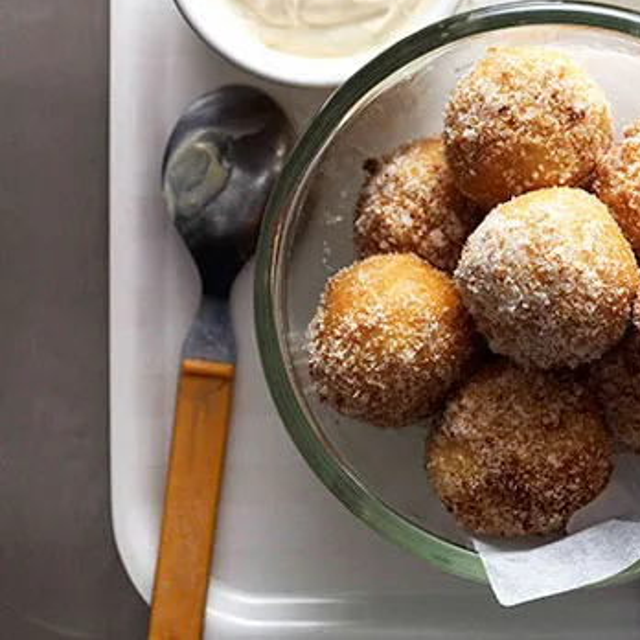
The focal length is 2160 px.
Operator: Let's figure out how wide the fried dough ball seen at [517, 451] is.
Robot: 0.055 m
Operator: What is the true 3D distance from the fried dough ball seen at [517, 451] to the clear glass bowl seen at [328, 245]?
Robot: 0.110 m
